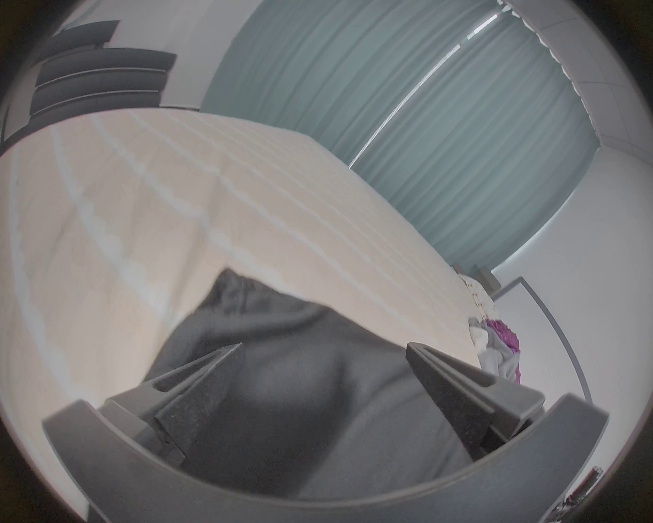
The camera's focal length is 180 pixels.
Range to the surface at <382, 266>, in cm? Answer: 32.0 centimeters.
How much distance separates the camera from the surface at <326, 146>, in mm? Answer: 1236 millimeters.
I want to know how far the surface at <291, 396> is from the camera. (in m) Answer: 0.093 meters.
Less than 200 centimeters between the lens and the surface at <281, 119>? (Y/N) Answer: Y.
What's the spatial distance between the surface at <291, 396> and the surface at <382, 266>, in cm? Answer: 27.0 centimeters.
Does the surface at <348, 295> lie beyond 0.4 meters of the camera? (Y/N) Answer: N.
